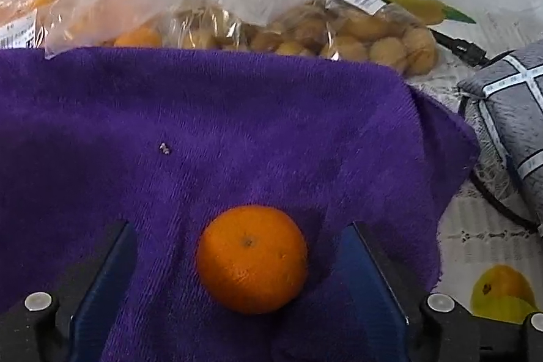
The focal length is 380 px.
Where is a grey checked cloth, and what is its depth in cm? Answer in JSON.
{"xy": [539, 101], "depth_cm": 13.9}
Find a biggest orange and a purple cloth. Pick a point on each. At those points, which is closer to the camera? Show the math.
Biggest orange: at (250, 258), depth ~ 12.1 cm
Purple cloth: at (19, 153), depth ~ 19.0 cm
Depths: 12.1 < 19.0
Closer to the camera: biggest orange
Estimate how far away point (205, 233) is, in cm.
13.3
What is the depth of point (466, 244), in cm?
14.4
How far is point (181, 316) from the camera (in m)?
0.135
